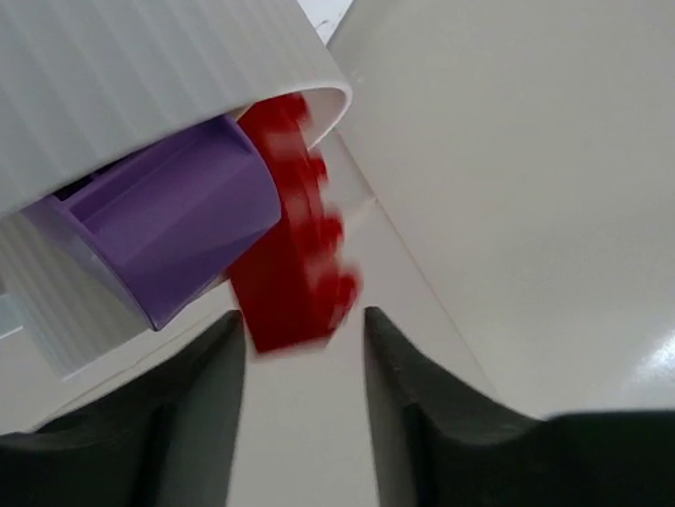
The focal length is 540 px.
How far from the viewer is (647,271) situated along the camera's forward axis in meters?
0.346

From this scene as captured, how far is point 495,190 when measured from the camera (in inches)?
16.86

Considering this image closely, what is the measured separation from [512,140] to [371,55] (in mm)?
155

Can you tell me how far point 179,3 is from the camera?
0.092 m

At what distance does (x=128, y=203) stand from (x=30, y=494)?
0.049 m

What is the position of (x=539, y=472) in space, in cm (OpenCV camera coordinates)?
(1.4, 1.5, 3.6)

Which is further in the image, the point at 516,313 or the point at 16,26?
the point at 516,313

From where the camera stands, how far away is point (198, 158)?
0.092 meters

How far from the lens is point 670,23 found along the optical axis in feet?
0.833

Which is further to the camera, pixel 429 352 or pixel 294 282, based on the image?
pixel 429 352

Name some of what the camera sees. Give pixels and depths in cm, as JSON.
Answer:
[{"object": "white tub", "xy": [63, 68], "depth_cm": 8.1}, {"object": "purple brick", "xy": [158, 224], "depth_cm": 8.6}, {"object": "blurred red brick", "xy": [294, 245], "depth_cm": 11.6}]

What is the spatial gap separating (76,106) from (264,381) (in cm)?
49.2

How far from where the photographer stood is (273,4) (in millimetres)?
111

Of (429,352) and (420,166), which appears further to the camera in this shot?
(429,352)

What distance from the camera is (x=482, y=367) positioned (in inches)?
24.14

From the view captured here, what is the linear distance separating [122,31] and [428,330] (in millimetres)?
554

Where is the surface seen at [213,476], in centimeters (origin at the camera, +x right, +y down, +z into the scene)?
(-2.4, 4.3, 10.2)

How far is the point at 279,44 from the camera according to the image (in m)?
0.106
